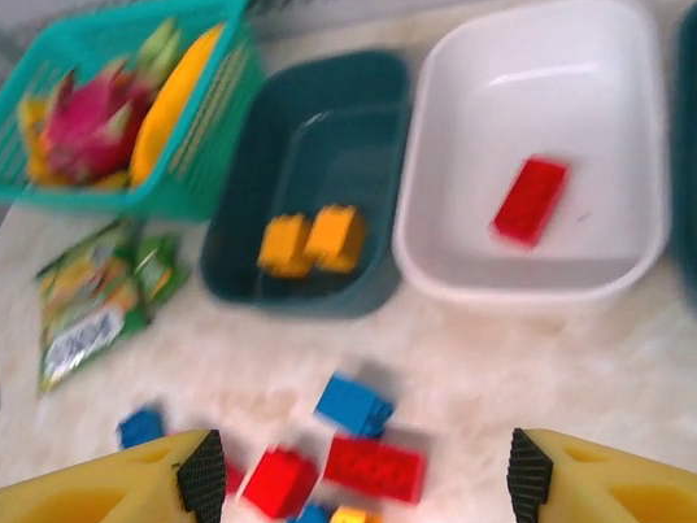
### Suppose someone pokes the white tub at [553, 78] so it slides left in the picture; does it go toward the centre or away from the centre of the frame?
toward the centre

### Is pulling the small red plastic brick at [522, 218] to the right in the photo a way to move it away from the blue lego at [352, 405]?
yes

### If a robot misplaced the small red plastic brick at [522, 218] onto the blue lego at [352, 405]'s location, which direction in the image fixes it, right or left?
right

